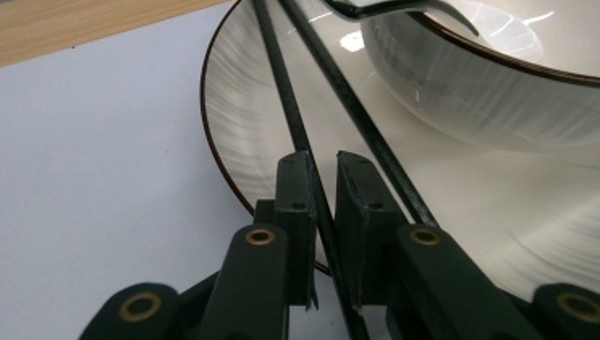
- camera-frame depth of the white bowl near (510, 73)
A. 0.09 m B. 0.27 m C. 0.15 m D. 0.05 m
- A. 0.09 m
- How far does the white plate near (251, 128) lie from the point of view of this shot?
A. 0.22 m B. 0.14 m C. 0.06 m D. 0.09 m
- B. 0.14 m
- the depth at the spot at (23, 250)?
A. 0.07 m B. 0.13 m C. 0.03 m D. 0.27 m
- B. 0.13 m
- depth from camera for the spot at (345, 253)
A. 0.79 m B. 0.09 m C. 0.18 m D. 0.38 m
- B. 0.09 m
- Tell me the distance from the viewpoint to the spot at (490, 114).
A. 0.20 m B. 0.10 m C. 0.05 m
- B. 0.10 m
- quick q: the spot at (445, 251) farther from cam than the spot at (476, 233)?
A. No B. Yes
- A. No
